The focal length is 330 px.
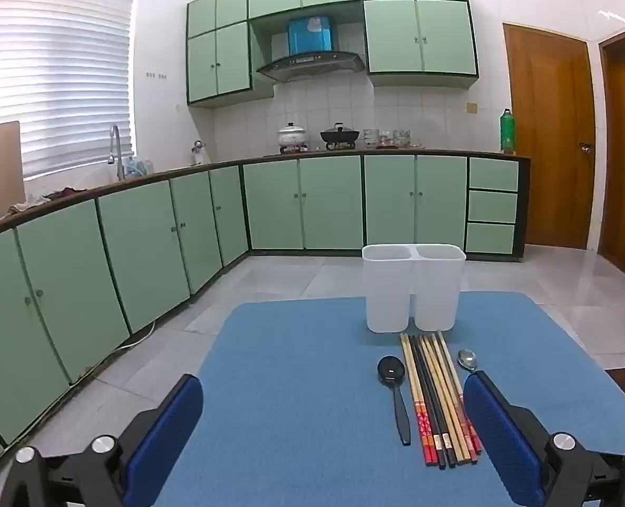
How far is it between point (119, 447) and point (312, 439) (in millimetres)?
277

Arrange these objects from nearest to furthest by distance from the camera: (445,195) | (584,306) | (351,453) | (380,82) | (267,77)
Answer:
1. (351,453)
2. (584,306)
3. (445,195)
4. (380,82)
5. (267,77)

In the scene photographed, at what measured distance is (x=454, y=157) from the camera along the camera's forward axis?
194.0 centimetres

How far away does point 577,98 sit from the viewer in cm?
185.4

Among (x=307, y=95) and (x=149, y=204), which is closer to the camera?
(x=149, y=204)

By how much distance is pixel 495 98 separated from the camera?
2.13 m

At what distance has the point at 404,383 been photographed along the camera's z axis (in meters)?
0.36

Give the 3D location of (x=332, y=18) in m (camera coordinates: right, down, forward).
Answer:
(0.124, -1.936, 2.125)

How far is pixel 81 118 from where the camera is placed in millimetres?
1488

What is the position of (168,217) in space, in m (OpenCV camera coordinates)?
(-0.774, -0.203, 1.611)

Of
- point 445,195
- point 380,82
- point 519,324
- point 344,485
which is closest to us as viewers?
point 344,485

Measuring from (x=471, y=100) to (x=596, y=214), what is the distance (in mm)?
1533

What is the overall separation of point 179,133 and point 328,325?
97.69 inches

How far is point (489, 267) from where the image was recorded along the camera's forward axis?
1987 millimetres

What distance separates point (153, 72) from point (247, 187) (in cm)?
124.1

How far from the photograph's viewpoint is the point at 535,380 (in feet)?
1.05

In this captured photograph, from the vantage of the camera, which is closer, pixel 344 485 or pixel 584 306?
pixel 344 485

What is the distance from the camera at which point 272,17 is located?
2065 mm

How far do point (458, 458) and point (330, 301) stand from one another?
1.274ft

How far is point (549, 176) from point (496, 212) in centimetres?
88.9

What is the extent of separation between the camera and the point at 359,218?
227.5 centimetres

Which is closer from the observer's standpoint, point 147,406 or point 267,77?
point 147,406

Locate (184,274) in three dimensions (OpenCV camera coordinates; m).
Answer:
(-0.735, 0.110, 1.747)
